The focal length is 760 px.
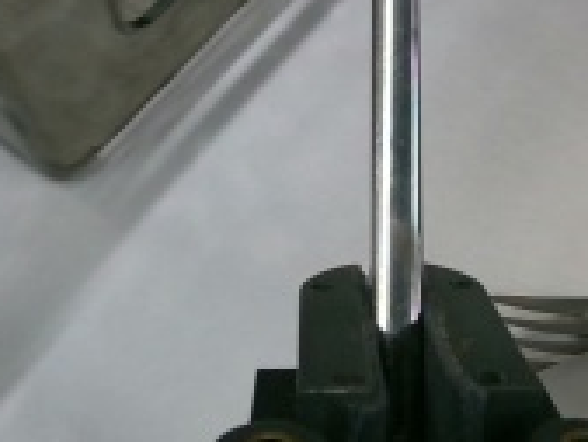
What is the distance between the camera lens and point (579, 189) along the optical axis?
0.220 metres

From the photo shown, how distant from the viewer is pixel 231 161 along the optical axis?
224 millimetres

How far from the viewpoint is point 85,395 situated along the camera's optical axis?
193 millimetres

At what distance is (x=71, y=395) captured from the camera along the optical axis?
193mm

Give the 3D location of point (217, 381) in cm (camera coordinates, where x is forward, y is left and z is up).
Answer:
(19.4, 2.0, -4.2)

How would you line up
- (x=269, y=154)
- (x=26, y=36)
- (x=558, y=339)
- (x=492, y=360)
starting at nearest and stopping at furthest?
(x=492, y=360) < (x=26, y=36) < (x=558, y=339) < (x=269, y=154)

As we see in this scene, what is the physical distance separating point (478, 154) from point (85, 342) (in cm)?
12.4

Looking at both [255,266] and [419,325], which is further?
[255,266]

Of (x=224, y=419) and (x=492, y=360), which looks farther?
(x=224, y=419)

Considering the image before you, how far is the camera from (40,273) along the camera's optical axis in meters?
0.208

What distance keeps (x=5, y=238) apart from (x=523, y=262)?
145 mm

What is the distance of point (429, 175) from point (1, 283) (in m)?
0.124

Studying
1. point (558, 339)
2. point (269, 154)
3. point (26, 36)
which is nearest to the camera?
point (26, 36)

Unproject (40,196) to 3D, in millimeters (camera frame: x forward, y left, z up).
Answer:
(219, 72, 7)

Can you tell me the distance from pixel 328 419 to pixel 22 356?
0.472ft

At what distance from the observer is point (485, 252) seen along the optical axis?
8.30 inches

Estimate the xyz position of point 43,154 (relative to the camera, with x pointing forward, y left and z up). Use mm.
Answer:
(211, 68, 18)

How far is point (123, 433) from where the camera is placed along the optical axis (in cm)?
18.8

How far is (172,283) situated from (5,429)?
0.056m

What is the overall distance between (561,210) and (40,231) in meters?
0.149

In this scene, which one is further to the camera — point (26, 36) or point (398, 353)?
point (26, 36)

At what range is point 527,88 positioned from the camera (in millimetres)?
236

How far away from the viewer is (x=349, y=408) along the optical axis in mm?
75
